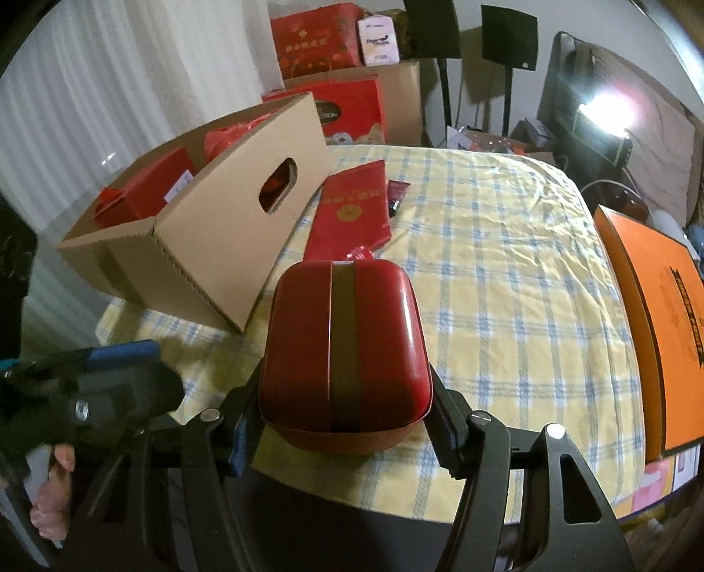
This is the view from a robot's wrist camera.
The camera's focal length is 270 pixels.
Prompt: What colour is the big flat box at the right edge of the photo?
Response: The big flat box is orange.

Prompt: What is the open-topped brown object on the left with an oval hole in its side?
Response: It is a cardboard box with a handle hole.

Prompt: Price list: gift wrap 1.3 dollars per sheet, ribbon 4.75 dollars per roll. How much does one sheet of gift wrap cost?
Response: 1.3 dollars

Prompt: hey which is further back, pixel (251, 267) or the red tin near (346, 352)
Response: Pixel (251, 267)

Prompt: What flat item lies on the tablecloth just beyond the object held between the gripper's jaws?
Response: A flat red packet

